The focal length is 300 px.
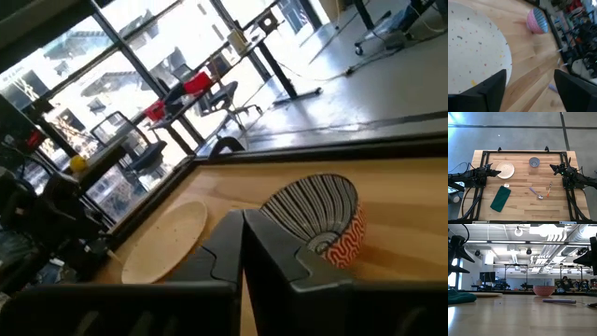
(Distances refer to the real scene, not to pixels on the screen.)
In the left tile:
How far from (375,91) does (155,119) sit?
1.96m

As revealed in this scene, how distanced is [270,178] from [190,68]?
390.2cm

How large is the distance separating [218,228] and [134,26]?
4.27 metres

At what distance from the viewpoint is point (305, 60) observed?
436.4 cm

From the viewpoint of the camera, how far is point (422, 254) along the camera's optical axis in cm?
26.0

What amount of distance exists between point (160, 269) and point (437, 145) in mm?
425

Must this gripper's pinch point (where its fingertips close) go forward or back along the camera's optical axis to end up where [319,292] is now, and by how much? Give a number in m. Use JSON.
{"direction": "back", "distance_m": 0.062}

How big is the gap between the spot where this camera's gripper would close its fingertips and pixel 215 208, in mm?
463

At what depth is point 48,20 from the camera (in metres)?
3.24

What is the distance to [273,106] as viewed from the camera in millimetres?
3751

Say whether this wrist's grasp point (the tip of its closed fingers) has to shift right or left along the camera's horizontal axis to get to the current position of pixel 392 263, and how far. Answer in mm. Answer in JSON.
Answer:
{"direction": "right", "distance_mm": 141}

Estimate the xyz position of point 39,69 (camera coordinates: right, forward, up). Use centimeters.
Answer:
(-204.8, 327.7, 109.2)

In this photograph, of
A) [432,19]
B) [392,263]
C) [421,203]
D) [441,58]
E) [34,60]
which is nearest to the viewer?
[392,263]

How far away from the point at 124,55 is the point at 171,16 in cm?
87.1

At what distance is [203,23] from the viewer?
4250mm

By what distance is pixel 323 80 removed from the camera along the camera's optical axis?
3.40 m

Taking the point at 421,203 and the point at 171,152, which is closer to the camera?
the point at 421,203

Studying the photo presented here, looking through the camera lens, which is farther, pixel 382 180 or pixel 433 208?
pixel 382 180

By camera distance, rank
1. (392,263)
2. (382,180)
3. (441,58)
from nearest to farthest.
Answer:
(392,263) → (382,180) → (441,58)

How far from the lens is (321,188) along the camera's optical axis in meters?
0.34

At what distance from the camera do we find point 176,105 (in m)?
2.74

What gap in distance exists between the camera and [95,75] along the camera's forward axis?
3.58 m

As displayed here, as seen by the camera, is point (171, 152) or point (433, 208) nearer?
point (433, 208)

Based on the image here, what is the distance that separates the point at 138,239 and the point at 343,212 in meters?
0.50

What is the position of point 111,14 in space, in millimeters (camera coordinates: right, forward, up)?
(-1378, 3643, 1876)

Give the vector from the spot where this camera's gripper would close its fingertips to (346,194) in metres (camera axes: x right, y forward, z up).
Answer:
(0.119, 0.208, -0.009)

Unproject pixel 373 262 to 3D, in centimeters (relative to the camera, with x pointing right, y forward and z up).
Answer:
(13.7, 28.1, -8.6)
